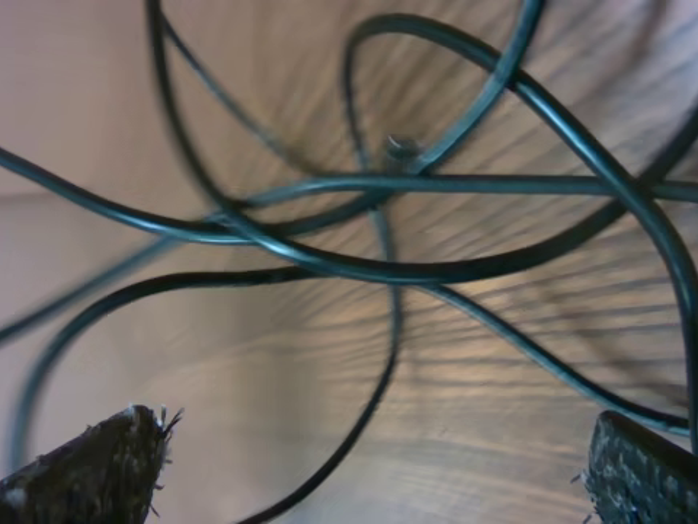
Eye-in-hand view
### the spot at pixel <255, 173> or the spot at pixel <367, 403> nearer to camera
In the comparison between the spot at pixel <255, 173> and the spot at pixel <367, 403>, the closer to the camera is the spot at pixel <367, 403>.

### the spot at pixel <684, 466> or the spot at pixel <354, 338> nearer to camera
In the comparison between the spot at pixel <684, 466> and the spot at pixel <354, 338>, the closer to the camera is the spot at pixel <684, 466>.

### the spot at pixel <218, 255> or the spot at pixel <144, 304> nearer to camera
In the comparison between the spot at pixel <218, 255> and the spot at pixel <144, 304>, the closer to the camera is the spot at pixel <218, 255>.

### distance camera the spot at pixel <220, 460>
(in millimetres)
The spot at pixel <220, 460> appears at a camera distance of 554 millimeters.

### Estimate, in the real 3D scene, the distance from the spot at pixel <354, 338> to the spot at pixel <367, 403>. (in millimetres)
The distance of the spot at pixel <354, 338> from the spot at pixel <367, 403> is about 38 millimeters.

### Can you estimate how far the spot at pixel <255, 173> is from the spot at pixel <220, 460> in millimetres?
Going straight from the spot at pixel <220, 460> to the spot at pixel <255, 173> covers 392 millimeters.

